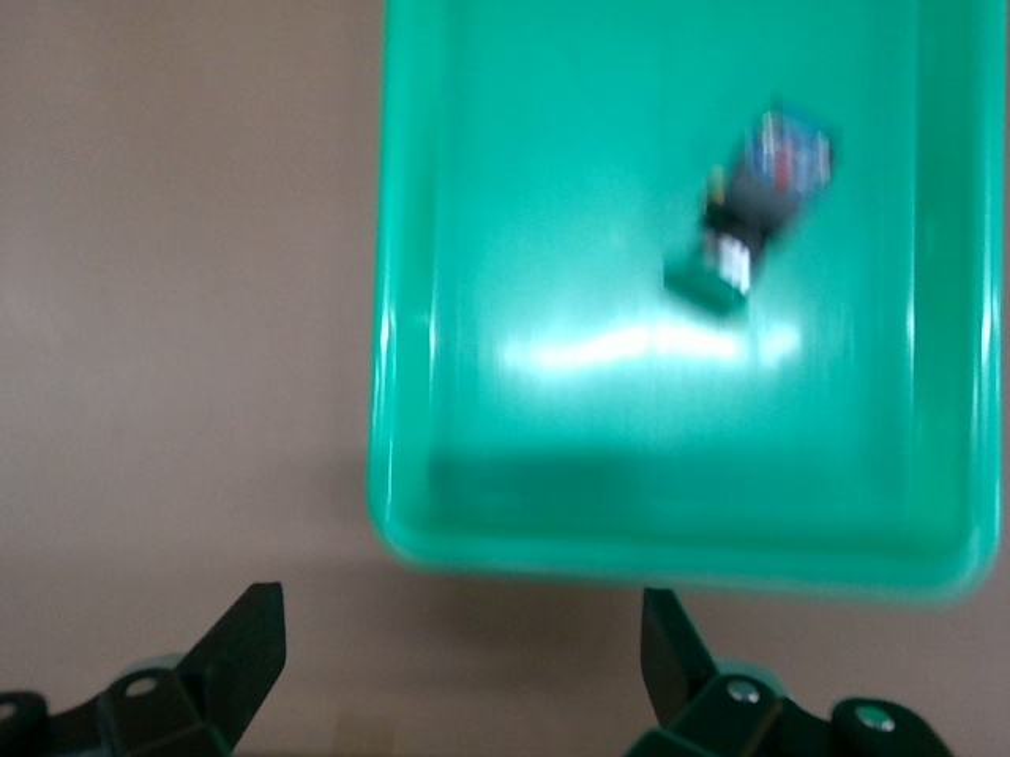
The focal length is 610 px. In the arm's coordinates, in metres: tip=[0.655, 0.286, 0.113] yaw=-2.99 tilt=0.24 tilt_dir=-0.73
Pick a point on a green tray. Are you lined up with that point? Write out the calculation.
Green tray: at (584, 425)
Spot straight below the gripper: (512, 541)
Offset right in the picture ~ 0.028 m
Offset up in the picture ~ 0.047 m
Picture right, in the arm's axes = (cos(yaw), sin(yaw)) = (cos(-2.99), sin(-2.99)) = (-0.989, -0.151)
Picture up, in the arm's axes = (-sin(yaw), cos(yaw)) = (0.151, -0.989)
Move = offset right * picture right + offset up * picture up = 0.028 * (-0.989, -0.151) + 0.047 * (0.151, -0.989) = (-0.021, -0.051) m
Goal = tip + move = (0.655, 0.286) + (-0.021, -0.051) = (0.634, 0.235) m
Length of the move = sqrt((-0.021)**2 + (-0.051)**2) = 0.055 m
Lined up (within 0.02 m)? 0.055 >= 0.02, so no
